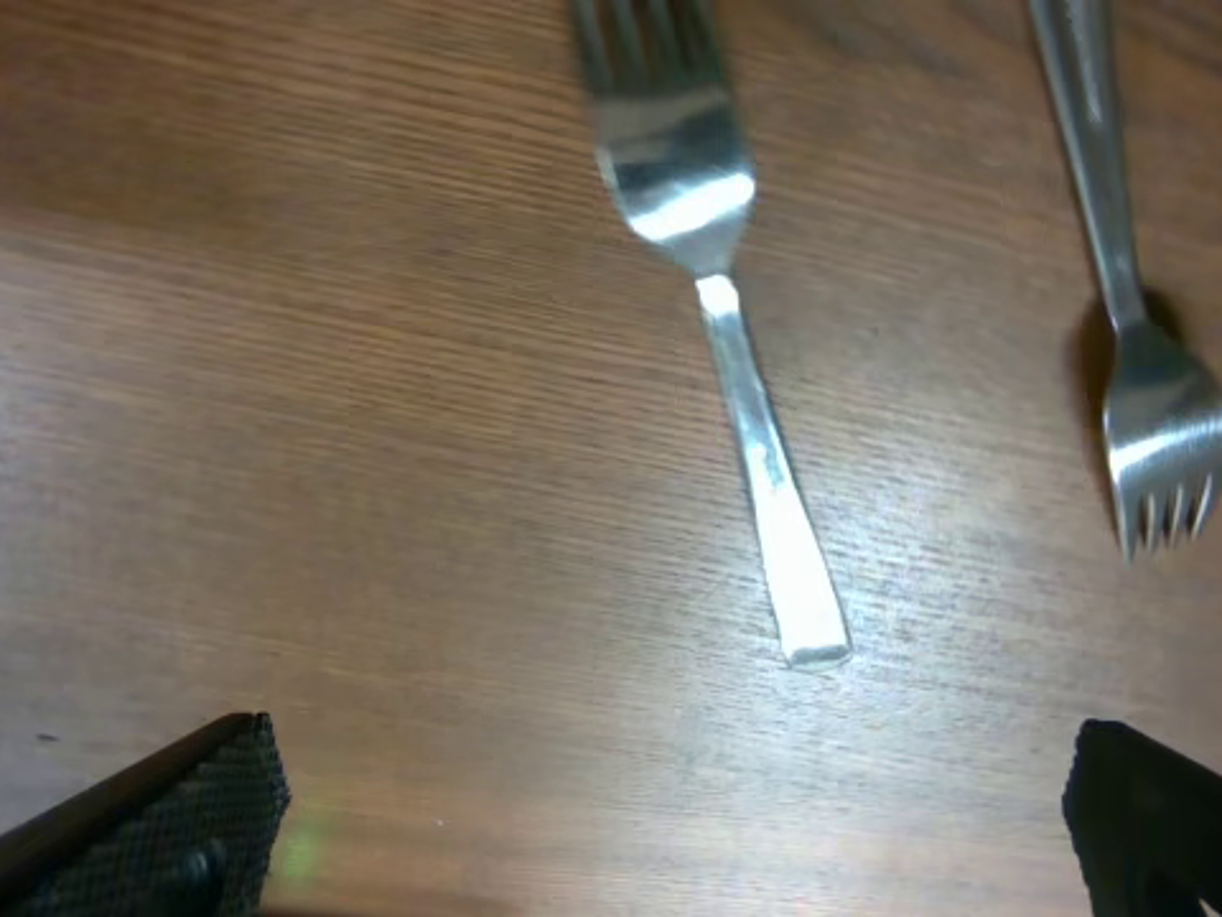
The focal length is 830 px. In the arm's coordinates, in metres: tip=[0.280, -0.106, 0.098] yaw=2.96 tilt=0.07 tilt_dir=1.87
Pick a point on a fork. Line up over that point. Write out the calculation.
Fork: pixel (670, 149)
Spot straight below the gripper: (655, 386)
Gap right in the image ≈ 0.003 m
Gap up in the image ≈ 0.052 m
Image right, in the arm's axes = (cos(yaw), sin(yaw)) = (cos(2.96), sin(2.96)) = (-0.984, 0.181)
Image up, in the arm's axes = (-sin(yaw), cos(yaw)) = (-0.181, -0.984)
Move = gap right × image right + gap up × image up = 0.003 × (-0.984, 0.181) + 0.052 × (-0.181, -0.984) = (-0.012, -0.051) m
Target = tip + move = (0.280, -0.106) + (-0.012, -0.051) = (0.268, -0.157) m
Length of the move = √((-0.012)² + (-0.051)²) = 0.052 m
Lined up already (within 0.02 m)? 0.052 ≥ 0.02, so no
